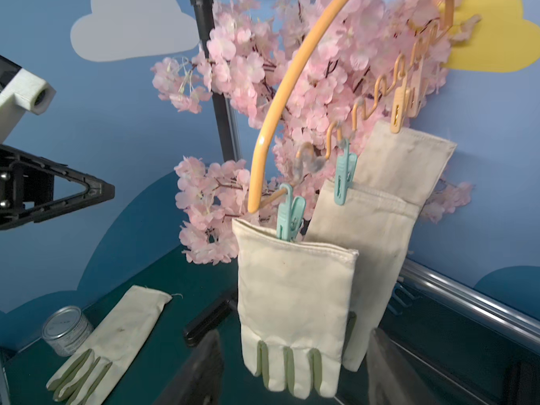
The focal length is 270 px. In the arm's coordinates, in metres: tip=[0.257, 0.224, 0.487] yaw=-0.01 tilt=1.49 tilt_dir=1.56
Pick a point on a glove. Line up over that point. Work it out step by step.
Glove: at (294, 279)
Spot straight below the gripper: below the image
Offset right in the image ≈ 0.000 m
Offset up in the image ≈ 0.095 m
Image right, in the arm's axes = (cos(yaw), sin(yaw)) = (cos(-0.01), sin(-0.01)) = (1.000, -0.010)
Image up, in the arm's axes = (-sin(yaw), cos(yaw)) = (0.010, 1.000)
Move = offset right × image right + offset up × image up = 0.000 × (1.000, -0.010) + 0.095 × (0.010, 1.000) = (0.001, 0.095) m
Goal = tip + move = (0.257, 0.224) + (0.001, 0.095) = (0.258, 0.319) m
Length of the move = √(0.001² + 0.095²) = 0.095 m
Lined up to begin with (within 0.02 m)? 0.095 ≥ 0.02, so no
